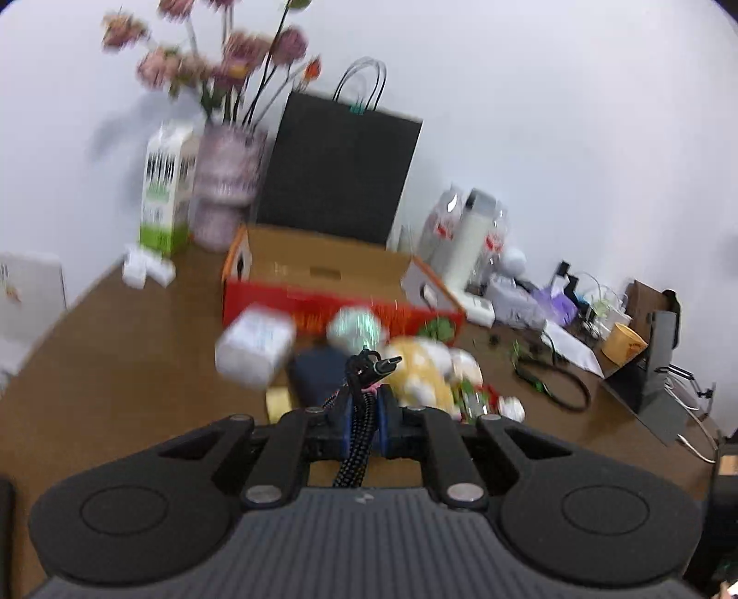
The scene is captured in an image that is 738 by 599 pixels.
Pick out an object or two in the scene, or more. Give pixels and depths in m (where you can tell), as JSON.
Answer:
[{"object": "flower vase", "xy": [226, 184], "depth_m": 0.545}, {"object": "black braided cable", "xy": [358, 443]}, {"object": "red cardboard box", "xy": [323, 262], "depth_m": 0.619}, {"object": "white wipes pack", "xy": [254, 345], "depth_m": 0.325}]

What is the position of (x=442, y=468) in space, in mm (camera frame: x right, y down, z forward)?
(16, 34, 67)

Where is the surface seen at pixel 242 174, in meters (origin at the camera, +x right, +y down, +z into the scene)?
(-0.221, -0.239, 0.552)

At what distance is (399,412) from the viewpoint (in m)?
0.107

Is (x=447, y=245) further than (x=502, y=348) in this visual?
Yes

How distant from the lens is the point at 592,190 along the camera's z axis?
781mm

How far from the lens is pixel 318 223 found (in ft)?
2.032

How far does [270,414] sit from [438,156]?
2.099 ft

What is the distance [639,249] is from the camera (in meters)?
0.903

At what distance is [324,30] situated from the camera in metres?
0.527

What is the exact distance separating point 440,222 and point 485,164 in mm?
187

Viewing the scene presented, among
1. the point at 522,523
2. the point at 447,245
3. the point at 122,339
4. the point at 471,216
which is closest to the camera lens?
the point at 522,523

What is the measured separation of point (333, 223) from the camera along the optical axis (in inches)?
24.59

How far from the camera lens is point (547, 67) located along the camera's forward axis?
60.7cm

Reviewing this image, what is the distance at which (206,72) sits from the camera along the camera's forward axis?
442mm

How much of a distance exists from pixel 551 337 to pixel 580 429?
23.2 cm

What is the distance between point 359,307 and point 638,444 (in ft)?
1.638
